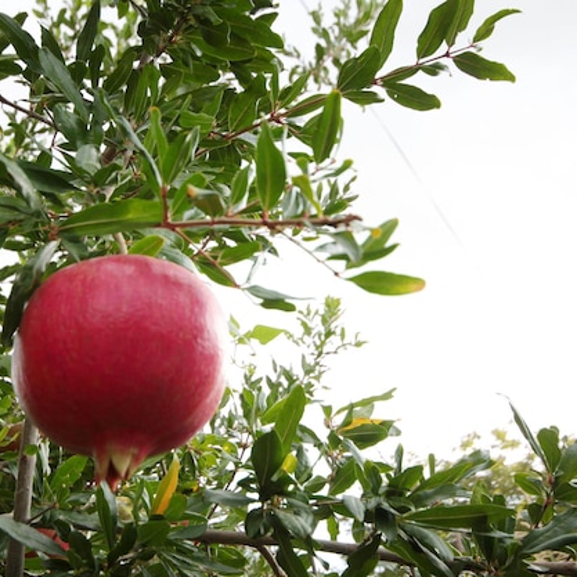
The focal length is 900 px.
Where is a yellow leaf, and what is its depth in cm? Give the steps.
Pixel: (166, 487)
Edge pixels: (155, 514), (176, 455)
Size in pixels = √((176 - 155)² + (514 - 455)²) = 63 px
Physical size ≈ 3.7 cm
Depth = focal length × physical size / size in pixels = 900 × 3.7 / 63 = 52.9 cm
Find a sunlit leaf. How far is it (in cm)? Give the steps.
Pixel: (269, 169)
Edge pixels: (266, 123), (271, 208)
Size in pixels = √((271 - 266)² + (208 - 123)²) = 85 px
Physical size ≈ 3.9 cm
Depth = focal length × physical size / size in pixels = 900 × 3.9 / 85 = 41.3 cm
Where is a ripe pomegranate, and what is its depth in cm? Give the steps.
Pixel: (121, 360)
Edge pixels: (54, 440), (190, 274)
Size in pixels = √((190 - 54)² + (440 - 274)²) = 215 px
Physical size ≈ 9.4 cm
Depth = focal length × physical size / size in pixels = 900 × 9.4 / 215 = 39.3 cm
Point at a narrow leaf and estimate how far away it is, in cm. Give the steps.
Pixel: (460, 515)
Edge pixels: (404, 518), (514, 512)
Size in pixels = √((514 - 404)² + (518 - 512)²) = 110 px
Physical size ≈ 6.2 cm
Depth = focal length × physical size / size in pixels = 900 × 6.2 / 110 = 50.7 cm
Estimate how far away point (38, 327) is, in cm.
40.1
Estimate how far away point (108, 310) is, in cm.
39.0
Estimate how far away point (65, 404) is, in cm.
39.2
